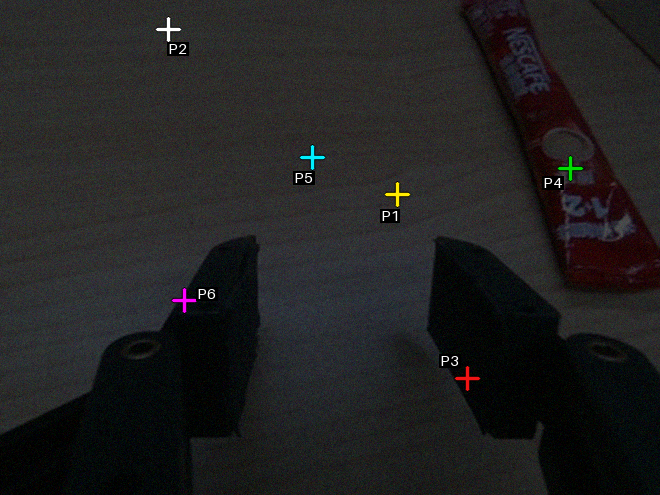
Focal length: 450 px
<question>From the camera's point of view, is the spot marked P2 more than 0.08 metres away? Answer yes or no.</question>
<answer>yes</answer>
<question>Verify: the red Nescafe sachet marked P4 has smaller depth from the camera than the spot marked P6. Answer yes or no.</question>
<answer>no</answer>
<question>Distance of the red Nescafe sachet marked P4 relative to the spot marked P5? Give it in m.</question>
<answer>0.080</answer>
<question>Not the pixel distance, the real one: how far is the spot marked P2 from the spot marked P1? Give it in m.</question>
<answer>0.121</answer>
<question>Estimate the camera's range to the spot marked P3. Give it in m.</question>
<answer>0.082</answer>
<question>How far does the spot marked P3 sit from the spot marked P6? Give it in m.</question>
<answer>0.052</answer>
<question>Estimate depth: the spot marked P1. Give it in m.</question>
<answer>0.142</answer>
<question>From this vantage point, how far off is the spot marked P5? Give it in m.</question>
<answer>0.148</answer>
